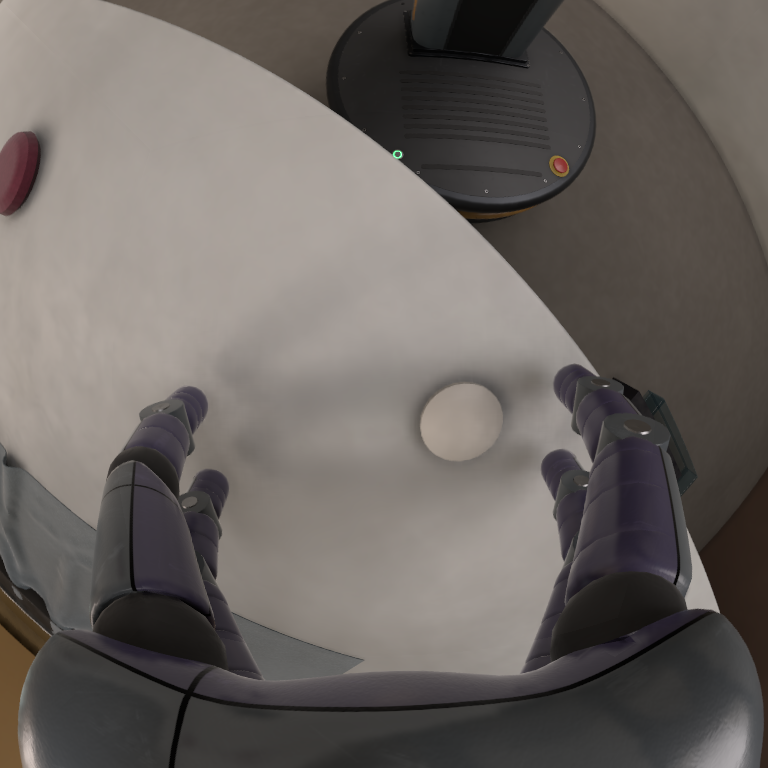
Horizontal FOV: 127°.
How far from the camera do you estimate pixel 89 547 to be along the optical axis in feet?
0.687

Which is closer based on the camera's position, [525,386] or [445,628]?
[525,386]

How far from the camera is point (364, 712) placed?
0.066ft

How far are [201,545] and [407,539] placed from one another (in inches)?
5.08

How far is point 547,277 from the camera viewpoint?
867mm

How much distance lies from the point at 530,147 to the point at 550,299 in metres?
0.459

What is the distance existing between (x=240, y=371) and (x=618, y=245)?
1.115m

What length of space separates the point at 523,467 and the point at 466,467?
35 millimetres

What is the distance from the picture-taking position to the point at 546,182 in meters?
0.556

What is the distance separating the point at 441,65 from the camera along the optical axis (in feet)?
1.562

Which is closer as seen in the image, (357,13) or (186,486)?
(186,486)

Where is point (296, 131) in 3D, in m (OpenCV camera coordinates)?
(-0.041, -0.118, 0.128)

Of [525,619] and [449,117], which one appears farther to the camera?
[449,117]

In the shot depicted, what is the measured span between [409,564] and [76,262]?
0.286 meters

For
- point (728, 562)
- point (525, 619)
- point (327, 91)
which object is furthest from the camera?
point (728, 562)

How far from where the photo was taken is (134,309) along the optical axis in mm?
151

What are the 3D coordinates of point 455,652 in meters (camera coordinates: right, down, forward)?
(0.067, 0.251, 0.250)

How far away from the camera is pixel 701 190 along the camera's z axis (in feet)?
2.439

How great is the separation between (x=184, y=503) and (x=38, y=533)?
31.8 cm

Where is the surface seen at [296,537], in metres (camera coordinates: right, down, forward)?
(-0.055, 0.096, 0.198)

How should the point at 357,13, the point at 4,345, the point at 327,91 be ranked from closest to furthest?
1. the point at 4,345
2. the point at 327,91
3. the point at 357,13

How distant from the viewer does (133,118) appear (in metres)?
0.116

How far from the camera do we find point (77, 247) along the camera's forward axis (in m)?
0.137
